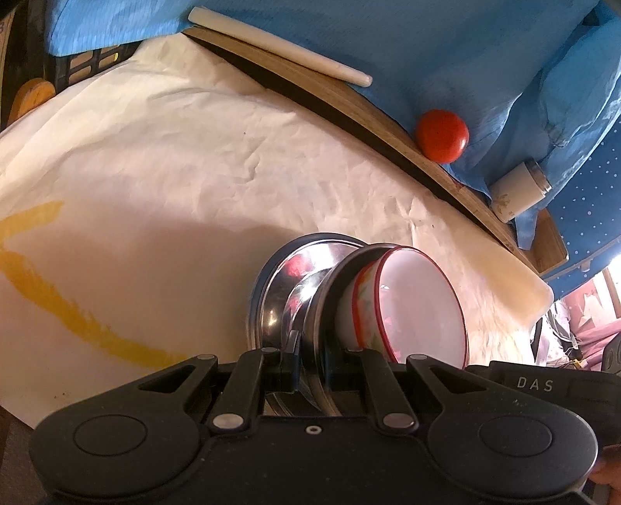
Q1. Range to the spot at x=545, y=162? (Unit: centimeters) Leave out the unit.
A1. 32.5

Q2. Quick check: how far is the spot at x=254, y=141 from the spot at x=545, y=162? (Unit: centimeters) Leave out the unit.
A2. 42.9

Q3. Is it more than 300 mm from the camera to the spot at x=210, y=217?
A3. No

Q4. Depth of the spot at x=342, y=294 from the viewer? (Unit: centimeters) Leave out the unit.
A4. 13.5

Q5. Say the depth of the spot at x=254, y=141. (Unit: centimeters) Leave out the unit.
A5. 26.8

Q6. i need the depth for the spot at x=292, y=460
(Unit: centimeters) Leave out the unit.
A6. 4.7

